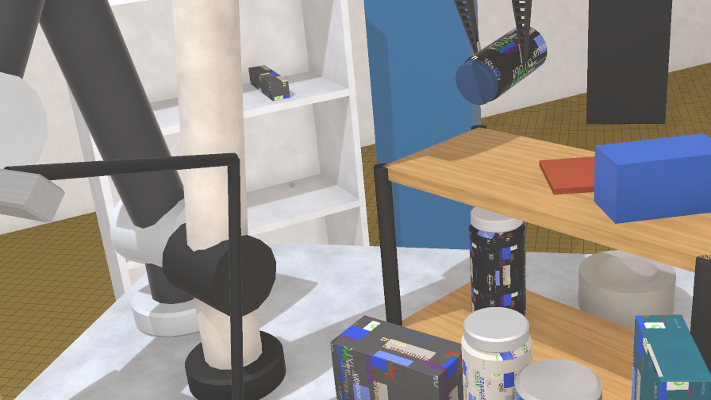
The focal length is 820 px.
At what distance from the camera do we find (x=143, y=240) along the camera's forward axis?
101.5 centimetres

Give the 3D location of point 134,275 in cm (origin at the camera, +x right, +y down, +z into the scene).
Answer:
(-53.3, 18.3, 197.1)

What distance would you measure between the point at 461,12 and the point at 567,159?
1.296 feet

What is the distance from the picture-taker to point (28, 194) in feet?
1.715

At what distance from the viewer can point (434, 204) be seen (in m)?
2.091

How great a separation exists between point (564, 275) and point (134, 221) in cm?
57.1

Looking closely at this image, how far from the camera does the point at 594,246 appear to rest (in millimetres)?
2813

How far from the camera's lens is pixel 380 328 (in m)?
0.880

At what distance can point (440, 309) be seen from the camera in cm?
102.4

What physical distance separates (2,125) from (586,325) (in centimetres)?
66.6

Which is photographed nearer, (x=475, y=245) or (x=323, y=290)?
(x=475, y=245)

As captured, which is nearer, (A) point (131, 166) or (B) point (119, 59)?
(A) point (131, 166)

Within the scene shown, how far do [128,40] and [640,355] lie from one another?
4.725ft

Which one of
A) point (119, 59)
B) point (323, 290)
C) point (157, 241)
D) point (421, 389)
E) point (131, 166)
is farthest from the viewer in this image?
point (323, 290)

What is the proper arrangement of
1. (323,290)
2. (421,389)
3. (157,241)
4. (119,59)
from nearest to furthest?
(421,389) → (119,59) → (157,241) → (323,290)

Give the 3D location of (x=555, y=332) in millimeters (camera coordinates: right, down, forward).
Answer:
(234, 154, 952)

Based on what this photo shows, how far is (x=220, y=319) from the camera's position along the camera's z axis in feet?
2.887

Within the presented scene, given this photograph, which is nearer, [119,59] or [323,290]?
[119,59]

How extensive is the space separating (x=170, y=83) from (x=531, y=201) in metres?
1.256

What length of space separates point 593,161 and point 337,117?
1109 millimetres

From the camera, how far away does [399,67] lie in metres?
1.973

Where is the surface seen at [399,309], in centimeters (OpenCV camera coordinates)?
(5.3, 13.1, 98.4)

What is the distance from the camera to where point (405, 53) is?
1957 millimetres
